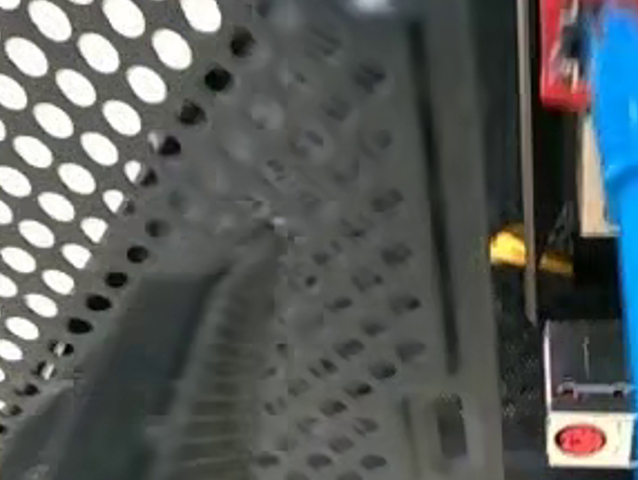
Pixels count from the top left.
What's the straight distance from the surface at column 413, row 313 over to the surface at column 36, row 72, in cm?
7.0
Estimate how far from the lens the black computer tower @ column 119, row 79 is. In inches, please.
5.0
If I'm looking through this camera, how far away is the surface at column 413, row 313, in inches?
5.9
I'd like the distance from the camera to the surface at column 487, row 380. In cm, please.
15.7
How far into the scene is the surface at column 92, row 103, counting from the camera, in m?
0.130
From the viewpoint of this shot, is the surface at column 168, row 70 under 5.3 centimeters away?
No.
